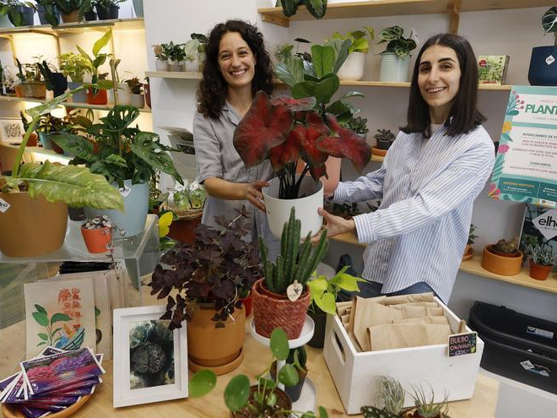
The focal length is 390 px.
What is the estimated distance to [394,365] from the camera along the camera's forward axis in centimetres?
93

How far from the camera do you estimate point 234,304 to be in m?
1.01

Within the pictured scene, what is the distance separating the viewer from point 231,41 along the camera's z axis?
167 cm

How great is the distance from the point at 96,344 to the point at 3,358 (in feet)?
0.86

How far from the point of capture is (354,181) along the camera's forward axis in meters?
1.64

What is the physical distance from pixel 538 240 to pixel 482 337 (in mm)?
644

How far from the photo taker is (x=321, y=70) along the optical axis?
3.29 feet

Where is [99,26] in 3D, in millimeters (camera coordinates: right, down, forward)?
(-1492, -1526, 3378)

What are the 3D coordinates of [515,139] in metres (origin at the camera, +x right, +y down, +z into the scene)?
(1.23, -0.36, 1.93)

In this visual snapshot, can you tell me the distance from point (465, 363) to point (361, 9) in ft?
6.35

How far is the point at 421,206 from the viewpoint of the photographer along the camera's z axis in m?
1.21

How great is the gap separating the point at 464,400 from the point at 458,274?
161 cm

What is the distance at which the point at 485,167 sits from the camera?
1273 mm

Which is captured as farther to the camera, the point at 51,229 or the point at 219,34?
the point at 219,34

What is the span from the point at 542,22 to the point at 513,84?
377mm

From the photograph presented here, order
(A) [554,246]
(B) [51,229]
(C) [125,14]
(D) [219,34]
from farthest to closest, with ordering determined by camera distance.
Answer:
(C) [125,14] → (A) [554,246] → (D) [219,34] → (B) [51,229]

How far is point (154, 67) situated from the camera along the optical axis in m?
2.98

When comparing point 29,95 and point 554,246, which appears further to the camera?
point 29,95

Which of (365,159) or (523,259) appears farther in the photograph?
(523,259)

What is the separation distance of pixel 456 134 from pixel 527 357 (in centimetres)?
149

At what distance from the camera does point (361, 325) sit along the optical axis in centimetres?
101

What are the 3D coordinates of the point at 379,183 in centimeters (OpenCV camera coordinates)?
(43, -11, 165)

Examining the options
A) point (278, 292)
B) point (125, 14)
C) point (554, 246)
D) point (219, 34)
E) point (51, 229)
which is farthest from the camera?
point (125, 14)
